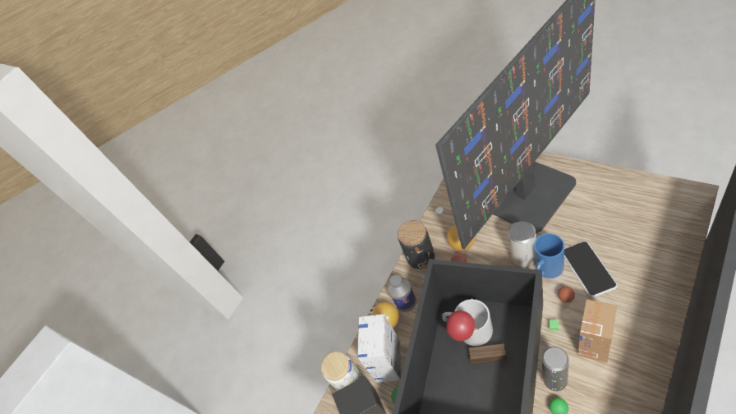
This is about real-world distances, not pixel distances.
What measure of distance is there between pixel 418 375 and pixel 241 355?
1.289m

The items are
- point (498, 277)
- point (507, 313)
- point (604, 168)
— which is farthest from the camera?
point (604, 168)

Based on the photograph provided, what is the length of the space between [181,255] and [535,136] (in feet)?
4.664

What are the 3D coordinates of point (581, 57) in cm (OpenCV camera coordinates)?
(55.0, -38.3, 135.7)

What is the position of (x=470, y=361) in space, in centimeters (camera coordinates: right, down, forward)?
(24.6, 37.0, 126.9)

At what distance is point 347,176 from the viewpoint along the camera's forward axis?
2.750 metres

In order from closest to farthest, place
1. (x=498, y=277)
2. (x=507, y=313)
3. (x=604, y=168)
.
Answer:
(x=498, y=277), (x=507, y=313), (x=604, y=168)

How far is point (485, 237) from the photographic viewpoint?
1467 millimetres

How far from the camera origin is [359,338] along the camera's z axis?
1207 millimetres

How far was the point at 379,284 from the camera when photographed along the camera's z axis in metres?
2.304

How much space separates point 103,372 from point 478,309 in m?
1.195

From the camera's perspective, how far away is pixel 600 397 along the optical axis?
45.12 inches

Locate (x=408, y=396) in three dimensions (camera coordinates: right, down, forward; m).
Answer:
(0.088, 0.408, 1.139)

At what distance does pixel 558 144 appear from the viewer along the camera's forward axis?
2493 mm

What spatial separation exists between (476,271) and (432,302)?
13.5 cm

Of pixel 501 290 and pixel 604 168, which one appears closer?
pixel 501 290

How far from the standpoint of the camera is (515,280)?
1224 mm

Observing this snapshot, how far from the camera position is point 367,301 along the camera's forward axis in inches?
89.31

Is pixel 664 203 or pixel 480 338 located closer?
pixel 480 338

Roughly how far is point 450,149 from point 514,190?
534mm

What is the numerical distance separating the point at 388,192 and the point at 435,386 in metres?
1.440

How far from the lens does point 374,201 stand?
8.515ft
